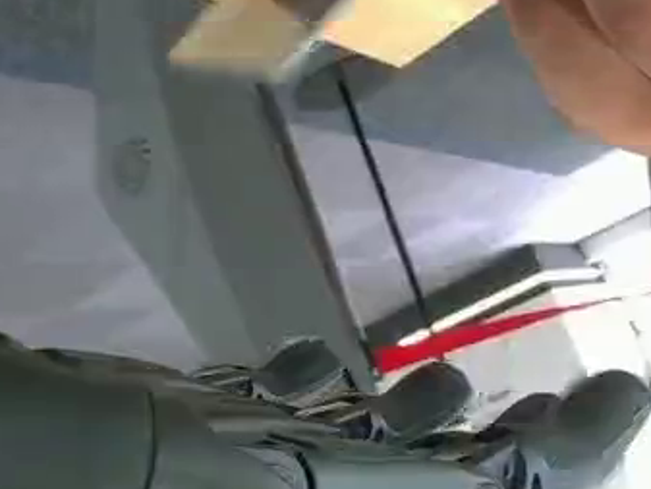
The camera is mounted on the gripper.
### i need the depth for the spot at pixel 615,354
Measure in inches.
It's 210.7 in away.

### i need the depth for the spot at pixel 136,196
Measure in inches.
It's 51.1 in away.

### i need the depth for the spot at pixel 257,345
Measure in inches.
It's 45.6 in away.

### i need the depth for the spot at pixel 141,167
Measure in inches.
It's 50.8 in away.

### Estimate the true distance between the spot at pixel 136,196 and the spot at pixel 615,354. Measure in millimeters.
4672 mm

